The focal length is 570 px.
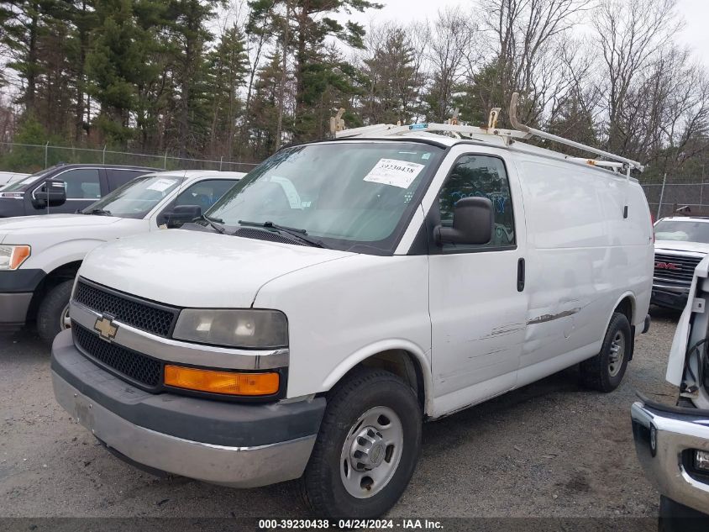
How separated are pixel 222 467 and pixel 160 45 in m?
31.5

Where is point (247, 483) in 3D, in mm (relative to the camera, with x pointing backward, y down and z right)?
(-2471, 950, -468)

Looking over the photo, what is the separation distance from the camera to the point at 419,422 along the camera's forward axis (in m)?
3.14

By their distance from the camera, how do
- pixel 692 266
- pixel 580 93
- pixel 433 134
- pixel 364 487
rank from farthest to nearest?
pixel 580 93, pixel 692 266, pixel 433 134, pixel 364 487

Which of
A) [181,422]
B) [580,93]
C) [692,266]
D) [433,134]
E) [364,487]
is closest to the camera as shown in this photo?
[181,422]

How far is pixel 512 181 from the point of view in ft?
13.0

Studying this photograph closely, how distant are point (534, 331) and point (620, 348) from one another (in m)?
2.03

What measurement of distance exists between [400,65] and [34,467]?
36.2 metres

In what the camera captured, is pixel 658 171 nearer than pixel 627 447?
No

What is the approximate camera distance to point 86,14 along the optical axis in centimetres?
3085

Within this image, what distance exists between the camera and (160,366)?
101 inches

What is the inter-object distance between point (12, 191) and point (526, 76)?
69.3ft

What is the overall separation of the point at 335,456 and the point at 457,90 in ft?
104

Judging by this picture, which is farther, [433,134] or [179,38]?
[179,38]

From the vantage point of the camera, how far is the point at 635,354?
23.5ft

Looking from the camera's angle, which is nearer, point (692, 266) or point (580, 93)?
point (692, 266)

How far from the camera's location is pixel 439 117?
32934 mm

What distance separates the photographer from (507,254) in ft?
12.3

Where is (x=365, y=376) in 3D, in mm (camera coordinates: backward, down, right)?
(-2859, 556, 57)

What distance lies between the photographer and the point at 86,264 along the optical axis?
10.9ft

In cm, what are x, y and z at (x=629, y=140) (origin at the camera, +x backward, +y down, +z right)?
(-3289, -728, 1599)

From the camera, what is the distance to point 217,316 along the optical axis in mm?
2467

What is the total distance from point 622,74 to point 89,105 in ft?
103
